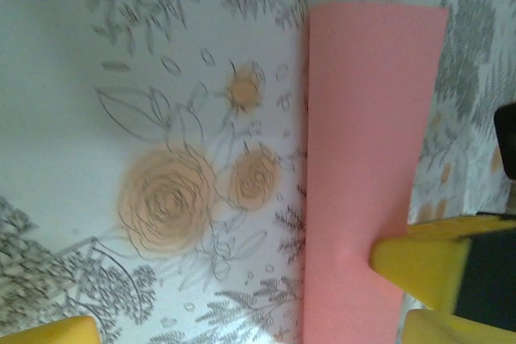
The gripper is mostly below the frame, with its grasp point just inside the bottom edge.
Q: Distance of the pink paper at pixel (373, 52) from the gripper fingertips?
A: 11.6 cm.
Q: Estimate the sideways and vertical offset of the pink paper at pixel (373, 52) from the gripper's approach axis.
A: Right 5.0 cm, then up 7.0 cm.
